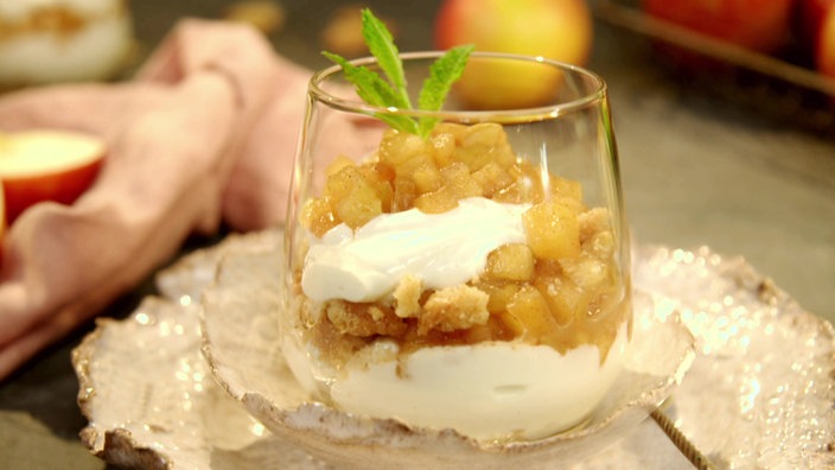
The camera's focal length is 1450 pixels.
Taking its longest dimension, the whipped cream layer at column 410, row 249 measures about 0.054 meters.
A grasp on the green garnish requires a jaw opening of about 0.032 meters.
The estimated width of the caramelized apple cube at column 484, row 146 is 0.012 meters.
